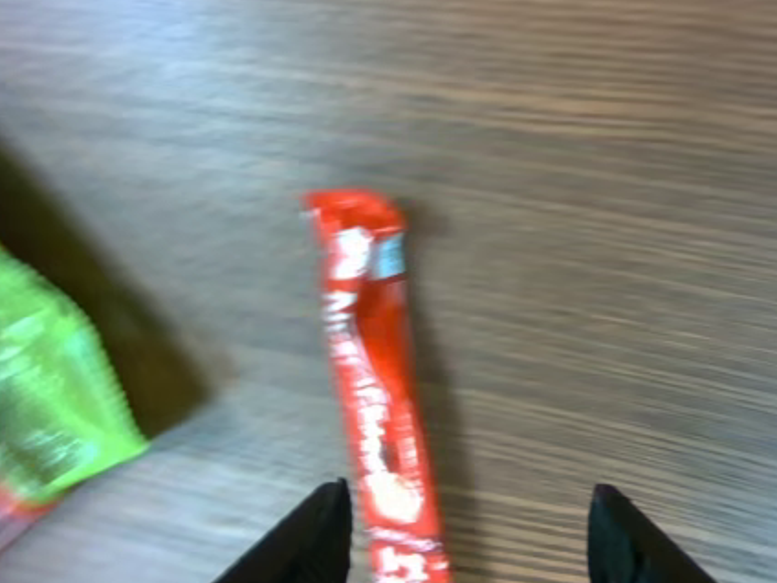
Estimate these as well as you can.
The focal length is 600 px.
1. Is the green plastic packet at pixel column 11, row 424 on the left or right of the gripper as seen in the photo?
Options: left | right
left
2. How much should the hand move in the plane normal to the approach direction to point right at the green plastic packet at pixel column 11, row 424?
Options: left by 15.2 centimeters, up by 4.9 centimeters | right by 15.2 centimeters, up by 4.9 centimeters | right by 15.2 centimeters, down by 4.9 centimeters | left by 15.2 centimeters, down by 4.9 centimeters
left by 15.2 centimeters, down by 4.9 centimeters
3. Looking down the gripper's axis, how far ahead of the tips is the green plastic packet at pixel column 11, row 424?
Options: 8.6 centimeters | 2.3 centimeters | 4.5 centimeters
8.6 centimeters
